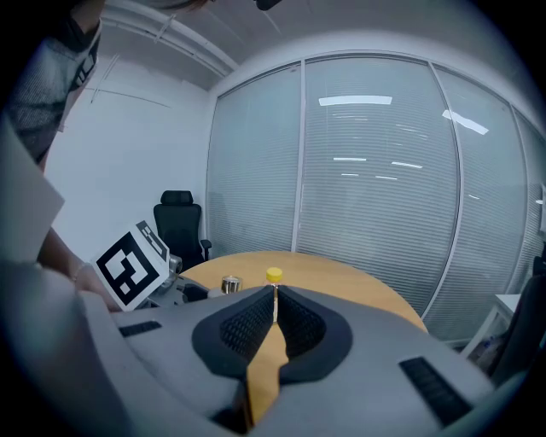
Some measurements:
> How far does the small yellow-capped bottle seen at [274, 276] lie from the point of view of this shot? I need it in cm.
Roughly 30.4 centimeters
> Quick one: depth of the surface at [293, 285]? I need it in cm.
Roughly 51.6 centimeters
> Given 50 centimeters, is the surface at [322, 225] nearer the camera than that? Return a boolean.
False
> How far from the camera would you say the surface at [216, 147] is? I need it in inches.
Roughly 47.4 inches
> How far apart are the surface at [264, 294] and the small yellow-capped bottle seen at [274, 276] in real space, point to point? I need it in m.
Roughly 0.224 meters
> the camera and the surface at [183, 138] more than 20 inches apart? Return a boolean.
True
